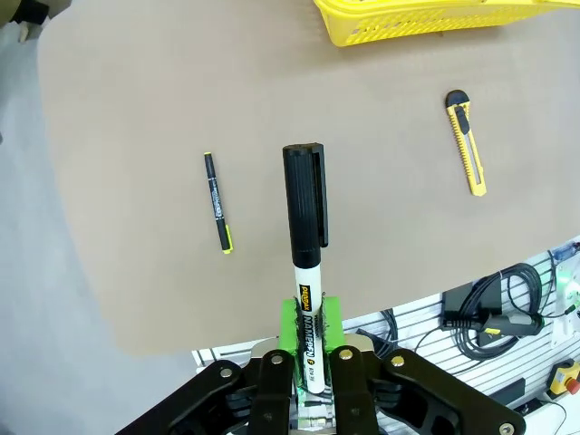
- distance from camera to the marker @ (x=305, y=244) (cm): 12
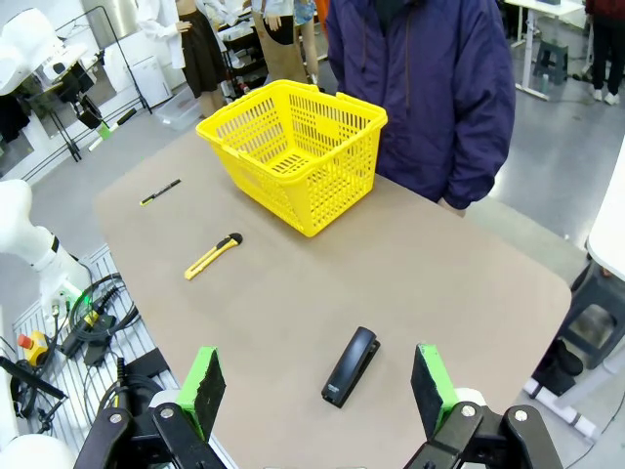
- distance from camera to point (x=591, y=167) (cm): 189
